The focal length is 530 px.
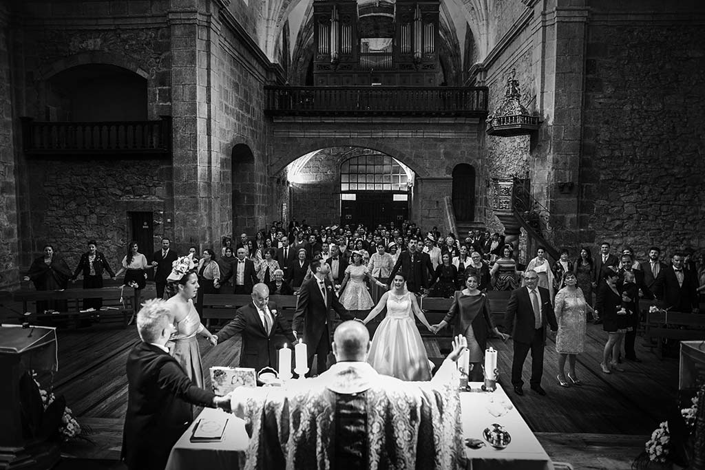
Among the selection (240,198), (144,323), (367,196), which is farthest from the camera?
(367,196)

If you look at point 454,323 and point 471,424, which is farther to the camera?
point 454,323

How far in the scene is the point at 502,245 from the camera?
503 inches

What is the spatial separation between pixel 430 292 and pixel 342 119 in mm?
10215

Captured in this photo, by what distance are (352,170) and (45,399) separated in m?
21.6

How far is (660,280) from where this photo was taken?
8328 millimetres

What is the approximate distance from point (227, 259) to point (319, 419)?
24.0 feet

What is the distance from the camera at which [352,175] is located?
25.6 m

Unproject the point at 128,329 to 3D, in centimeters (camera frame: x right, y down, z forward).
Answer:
(-386, 163, 919)

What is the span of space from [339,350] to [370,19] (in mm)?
25131

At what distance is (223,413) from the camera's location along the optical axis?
12.1 ft

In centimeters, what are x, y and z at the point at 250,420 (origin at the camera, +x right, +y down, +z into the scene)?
(-56, 101, 291)

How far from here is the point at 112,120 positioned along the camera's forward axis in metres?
14.4

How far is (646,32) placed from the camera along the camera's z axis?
12.0m

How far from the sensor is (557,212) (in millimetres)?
12070

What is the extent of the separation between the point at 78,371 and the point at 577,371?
6.60 m

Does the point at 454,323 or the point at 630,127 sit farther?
the point at 630,127

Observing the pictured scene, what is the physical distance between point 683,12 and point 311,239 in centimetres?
1001

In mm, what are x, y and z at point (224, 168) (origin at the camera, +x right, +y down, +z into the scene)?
(-3358, -1729, 13969)

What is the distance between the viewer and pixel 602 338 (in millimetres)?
8977

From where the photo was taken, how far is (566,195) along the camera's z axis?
12.1 meters

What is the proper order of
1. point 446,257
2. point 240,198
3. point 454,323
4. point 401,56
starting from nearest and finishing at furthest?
1. point 454,323
2. point 446,257
3. point 240,198
4. point 401,56
